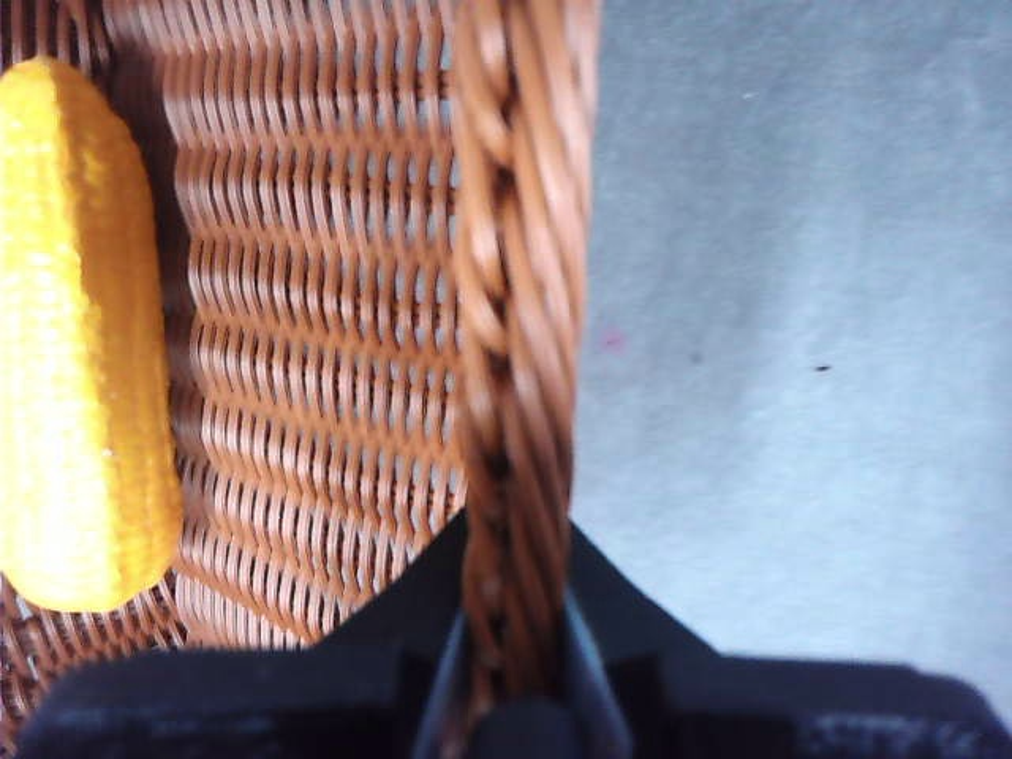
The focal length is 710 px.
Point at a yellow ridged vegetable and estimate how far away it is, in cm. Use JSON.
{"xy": [89, 486], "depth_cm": 19.1}
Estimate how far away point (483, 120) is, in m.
0.08
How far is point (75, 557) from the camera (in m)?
0.19
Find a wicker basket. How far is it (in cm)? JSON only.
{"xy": [307, 154], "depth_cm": 18.0}
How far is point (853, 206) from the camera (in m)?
0.30
